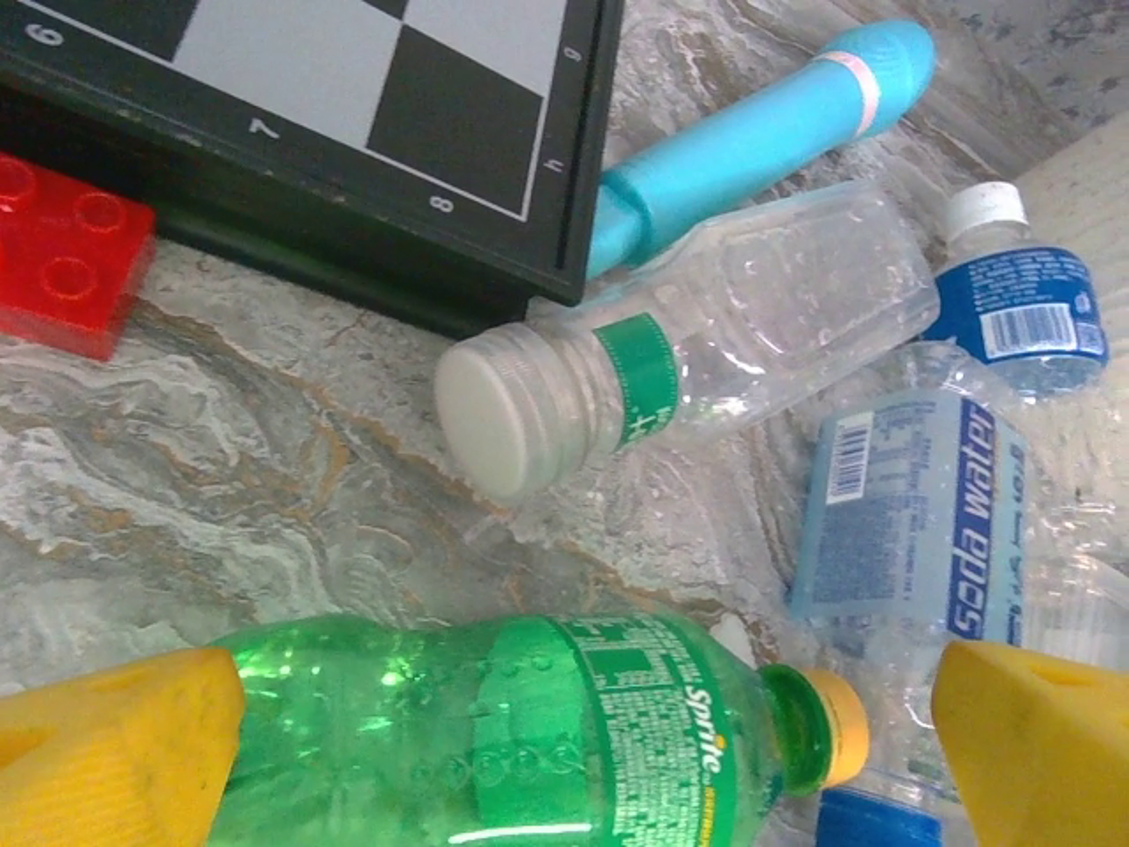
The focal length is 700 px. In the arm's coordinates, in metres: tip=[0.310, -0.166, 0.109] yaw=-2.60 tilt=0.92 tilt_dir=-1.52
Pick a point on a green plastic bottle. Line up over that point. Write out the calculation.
Green plastic bottle: pixel (602, 731)
Where the gripper would land: (479, 679)
Gap right in the image ≈ 0.023 m
Gap up in the image ≈ -0.009 m
Image right, in the arm's axes = (cos(yaw), sin(yaw)) = (cos(-2.60), sin(-2.60)) = (-0.857, -0.516)
Image up, in the arm's axes = (-sin(yaw), cos(yaw)) = (0.516, -0.857)
Move = gap right × image right + gap up × image up = 0.023 × (-0.857, -0.516) + (-0.009) × (0.516, -0.857) = (-0.024, -0.004) m
Target = tip + move = (0.310, -0.166) + (-0.024, -0.004) = (0.286, -0.170) m
Length of the move = √((-0.024)² + (-0.004)²) = 0.024 m
Lined up already (within 0.02 m)? 0.024 ≥ 0.02, so no
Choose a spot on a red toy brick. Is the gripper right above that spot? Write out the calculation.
Red toy brick: pixel (76, 242)
Where the gripper would land: (479, 679)
Gap right in the image ≈ -0.078 m
Gap up in the image ≈ 0.084 m
Image right, in the arm's axes = (cos(yaw), sin(yaw)) = (cos(-2.60), sin(-2.60)) = (-0.857, -0.516)
Image up, in the arm's axes = (-sin(yaw), cos(yaw)) = (0.516, -0.857)
Move = gap right × image right + gap up × image up = -0.078 × (-0.857, -0.516) + 0.084 × (0.516, -0.857) = (0.110, -0.032) m
Target = tip + move = (0.310, -0.166) + (0.110, -0.032) = (0.420, -0.198) m
Length of the move = √(0.110² + (-0.032)²) = 0.115 m
Lined up (within 0.02 m)? 0.115 ≥ 0.02, so no
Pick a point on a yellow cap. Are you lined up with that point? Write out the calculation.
Yellow cap: pixel (840, 701)
Where the gripper would land: (479, 679)
Gap right in the image ≈ 0.107 m
Gap up in the image ≈ -0.007 m
Image right, in the arm's axes = (cos(yaw), sin(yaw)) = (cos(-2.60), sin(-2.60)) = (-0.857, -0.516)
Image up, in the arm's axes = (-sin(yaw), cos(yaw)) = (0.516, -0.857)
Move = gap right × image right + gap up × image up = 0.107 × (-0.857, -0.516) + (-0.007) × (0.516, -0.857) = (-0.095, -0.049) m
Target = tip + move = (0.310, -0.166) + (-0.095, -0.049) = (0.215, -0.215) m
Length of the move = √((-0.095)² + (-0.049)²) = 0.107 m
Lined up (within 0.02 m)? 0.107 ≥ 0.02, so no
